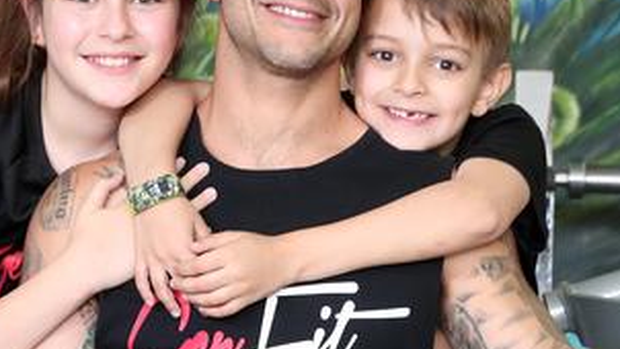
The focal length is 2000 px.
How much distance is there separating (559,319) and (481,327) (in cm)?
46

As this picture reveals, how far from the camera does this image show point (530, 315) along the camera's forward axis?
2579 millimetres

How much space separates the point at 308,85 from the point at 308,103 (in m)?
0.02

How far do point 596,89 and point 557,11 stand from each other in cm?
17

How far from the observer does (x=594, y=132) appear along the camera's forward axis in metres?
4.01

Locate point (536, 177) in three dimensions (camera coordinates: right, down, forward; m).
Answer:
(0.31, 0.00, 2.76)

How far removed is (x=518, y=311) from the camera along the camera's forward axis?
2577 millimetres

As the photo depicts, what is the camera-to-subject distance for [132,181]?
2.49m

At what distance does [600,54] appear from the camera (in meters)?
4.00

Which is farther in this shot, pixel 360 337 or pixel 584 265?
pixel 584 265

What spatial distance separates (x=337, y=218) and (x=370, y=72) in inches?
10.5

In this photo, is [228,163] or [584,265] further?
[584,265]

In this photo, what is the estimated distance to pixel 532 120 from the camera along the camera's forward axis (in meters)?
2.96

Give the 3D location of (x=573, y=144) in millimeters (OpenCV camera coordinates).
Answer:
(527, -60, 4011)

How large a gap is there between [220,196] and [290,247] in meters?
0.16

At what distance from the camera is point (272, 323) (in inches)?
96.9

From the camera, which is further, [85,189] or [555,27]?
[555,27]

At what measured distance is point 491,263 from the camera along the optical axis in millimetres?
2605

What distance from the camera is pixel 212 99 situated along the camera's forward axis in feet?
8.69

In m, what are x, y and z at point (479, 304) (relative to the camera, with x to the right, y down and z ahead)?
(0.22, 0.17, 2.58)

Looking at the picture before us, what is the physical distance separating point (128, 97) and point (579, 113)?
5.21ft
